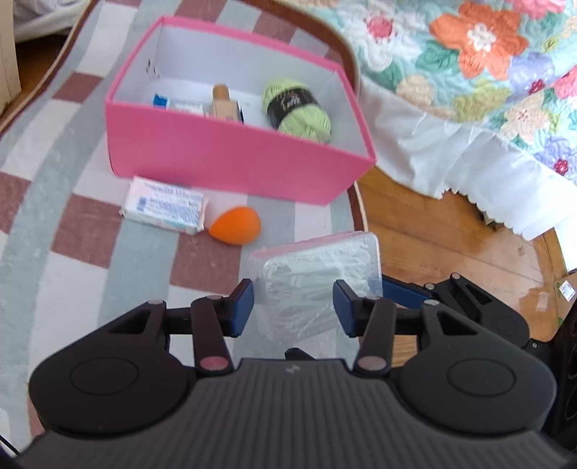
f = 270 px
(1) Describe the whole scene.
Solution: A black gripper reaches over a striped and checked rug on a wooden floor, with a clear and whitish plastic-looking item between its fingers. Beyond it are a small orange object, a white packet and an open box with a few things inside, including a green item with a black label. A colourful floral cover with a white edge hangs at the upper right.
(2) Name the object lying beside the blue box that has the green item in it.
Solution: The box holding the green item is pink, not blue.
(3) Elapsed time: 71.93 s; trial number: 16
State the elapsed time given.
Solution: 71.93 s
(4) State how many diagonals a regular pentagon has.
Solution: A regular pentagon has five diagonals.
(5) I'm wondering how far the floral quilt seen at (487, 65) is from the spot at (120, 91).
Solution: ~0.514m
(6) farther from camera: the floral quilt seen at (487, 65) or the checked rug seen at (72, 224)?
Solution: the floral quilt
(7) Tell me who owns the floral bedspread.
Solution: Can't tell from the photo.
